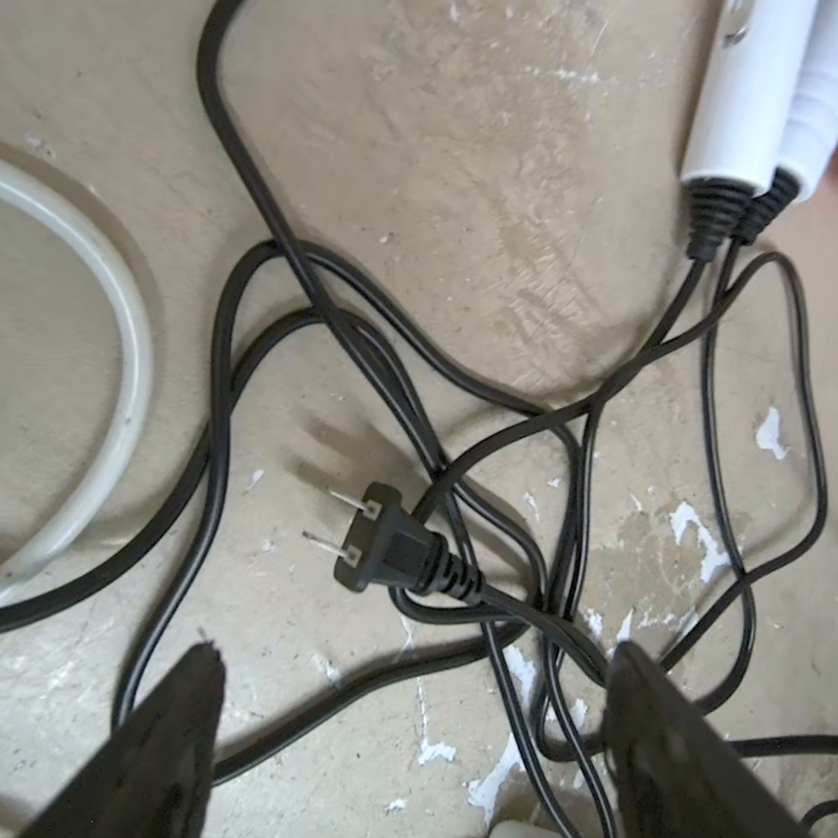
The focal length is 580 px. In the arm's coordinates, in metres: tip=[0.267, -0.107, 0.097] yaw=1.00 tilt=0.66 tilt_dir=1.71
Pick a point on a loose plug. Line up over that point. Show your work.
Loose plug: pixel (388, 552)
Going straight down, the gripper lands at: (272, 521)
Gap right in the image ≈ 0.024 m
Gap up in the image ≈ -0.004 m
Image right, in the arm's axes = (cos(yaw), sin(yaw)) = (cos(1.00), sin(1.00)) = (0.540, 0.841)
Image up, in the arm's axes = (-sin(yaw), cos(yaw)) = (-0.841, 0.540)
Move = gap right × image right + gap up × image up = 0.024 × (0.540, 0.841) + (-0.004) × (-0.841, 0.540) = (0.016, 0.018) m
Goal = tip + move = (0.267, -0.107) + (0.016, 0.018) = (0.283, -0.089) m
Distance to move = √(0.016² + 0.018²) = 0.024 m
Lined up to begin with (within 0.02 m)? 0.024 ≥ 0.02, so no
